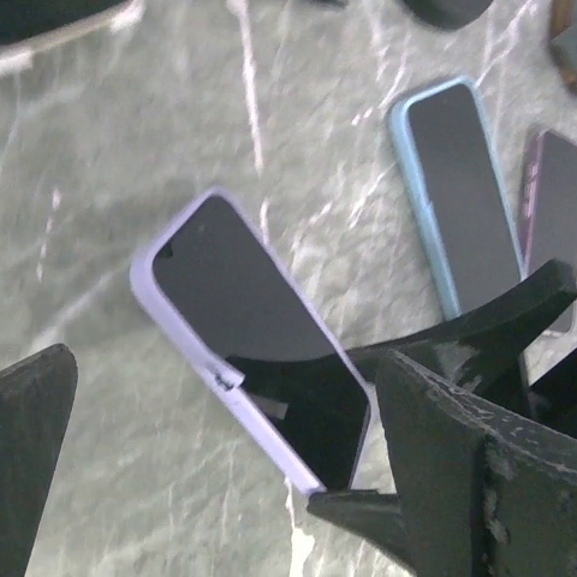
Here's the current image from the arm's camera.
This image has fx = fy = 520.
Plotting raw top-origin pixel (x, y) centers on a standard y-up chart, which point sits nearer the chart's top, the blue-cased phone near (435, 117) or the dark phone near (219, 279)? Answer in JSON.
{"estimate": "the dark phone"}
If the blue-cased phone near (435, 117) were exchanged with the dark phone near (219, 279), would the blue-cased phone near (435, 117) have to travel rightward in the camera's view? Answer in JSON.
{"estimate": "no"}
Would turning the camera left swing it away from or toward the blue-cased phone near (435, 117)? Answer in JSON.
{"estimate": "away from"}
